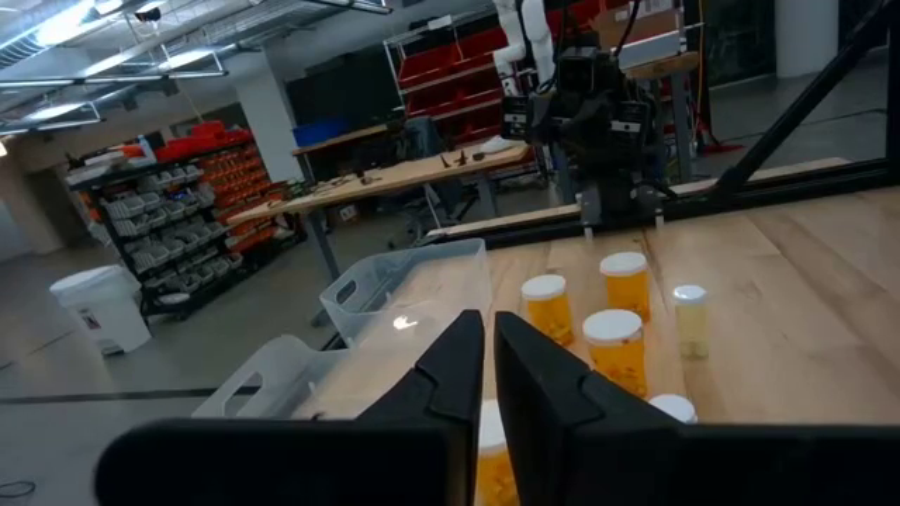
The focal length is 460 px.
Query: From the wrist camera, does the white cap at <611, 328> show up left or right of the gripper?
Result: right
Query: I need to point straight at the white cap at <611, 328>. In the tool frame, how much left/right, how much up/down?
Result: 114mm to the right; 120mm down
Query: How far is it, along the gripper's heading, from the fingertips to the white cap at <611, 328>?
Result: around 222mm
